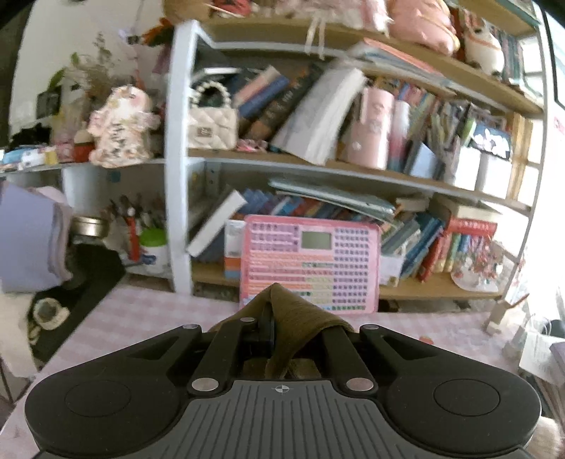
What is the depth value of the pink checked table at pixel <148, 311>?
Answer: That's 0.51 meters.
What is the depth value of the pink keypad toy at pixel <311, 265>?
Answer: That's 0.56 meters.
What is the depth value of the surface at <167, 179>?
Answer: That's 0.49 meters.
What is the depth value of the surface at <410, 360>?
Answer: That's 0.07 meters.
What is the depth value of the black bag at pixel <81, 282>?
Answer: That's 0.47 meters.
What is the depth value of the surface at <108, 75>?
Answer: That's 0.51 meters.
